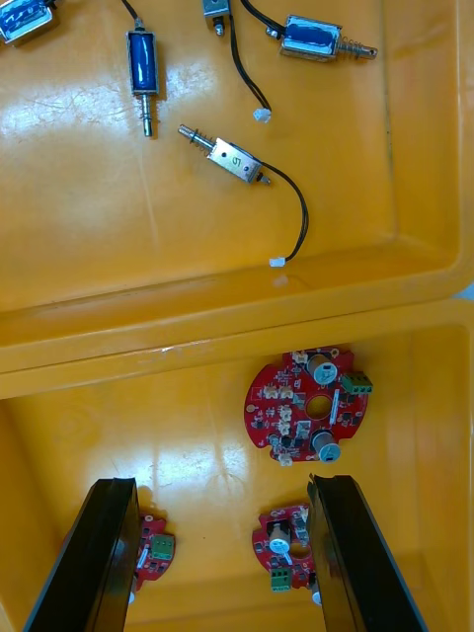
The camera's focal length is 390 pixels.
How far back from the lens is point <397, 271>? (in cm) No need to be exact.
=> approx. 20 cm
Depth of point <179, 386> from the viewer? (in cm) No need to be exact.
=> approx. 28 cm
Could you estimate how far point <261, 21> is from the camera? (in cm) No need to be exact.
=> approx. 22 cm
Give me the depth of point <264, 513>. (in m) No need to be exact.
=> approx. 0.31 m
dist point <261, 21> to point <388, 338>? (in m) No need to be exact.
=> approx. 0.21 m
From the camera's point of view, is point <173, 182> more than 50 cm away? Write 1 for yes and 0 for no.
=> 0
